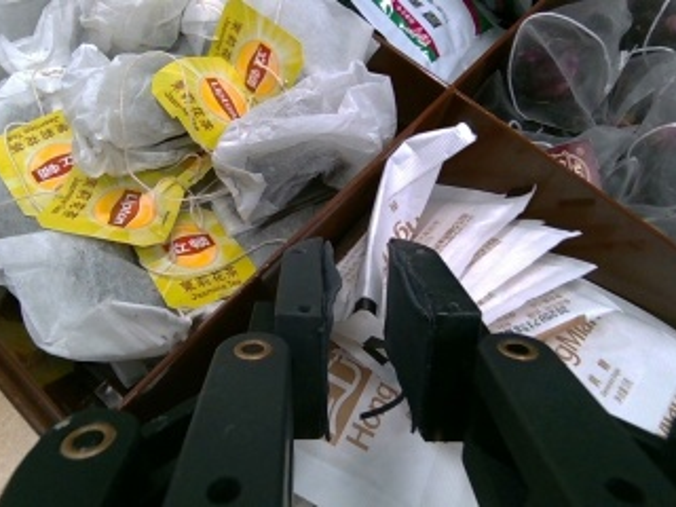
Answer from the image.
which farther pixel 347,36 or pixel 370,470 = Pixel 347,36
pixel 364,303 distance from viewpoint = 8.9 cm
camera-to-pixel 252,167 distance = 11.8 cm
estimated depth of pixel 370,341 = 11.4 cm
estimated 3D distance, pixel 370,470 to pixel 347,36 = 11.7 cm
